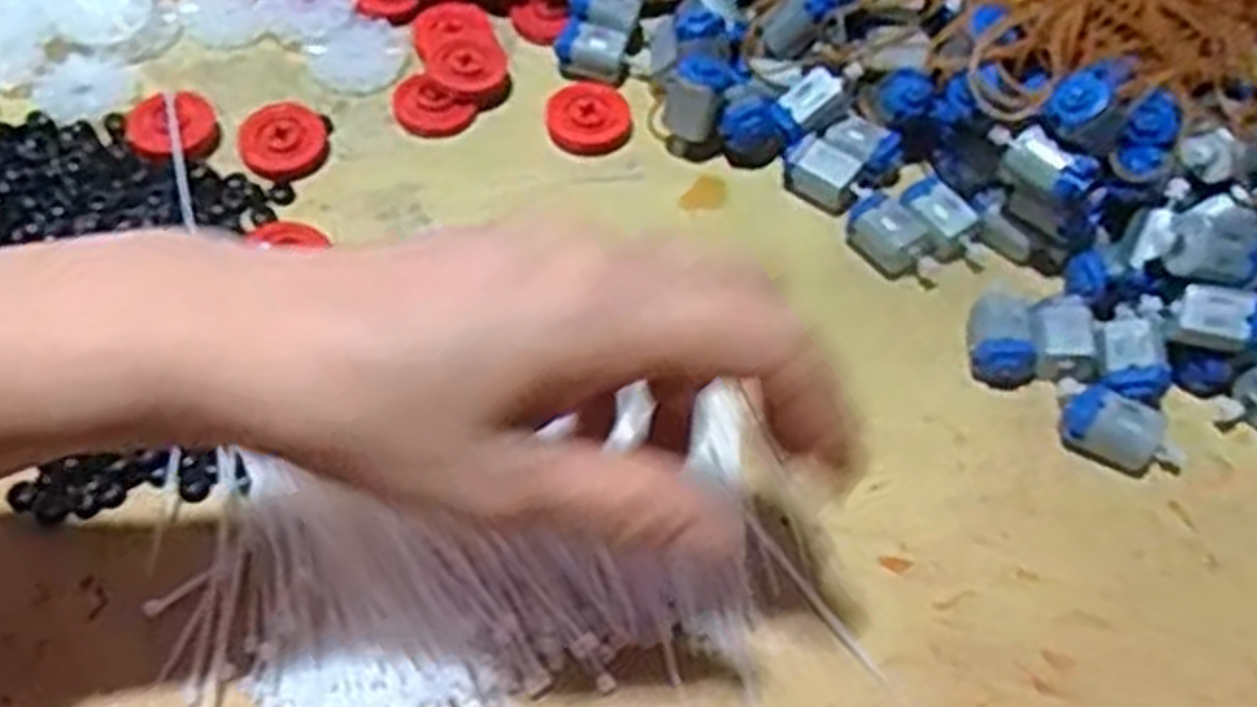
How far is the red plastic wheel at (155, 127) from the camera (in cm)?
45.4
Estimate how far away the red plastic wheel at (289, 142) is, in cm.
45.0
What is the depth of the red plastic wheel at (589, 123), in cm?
45.8
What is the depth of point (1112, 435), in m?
0.360
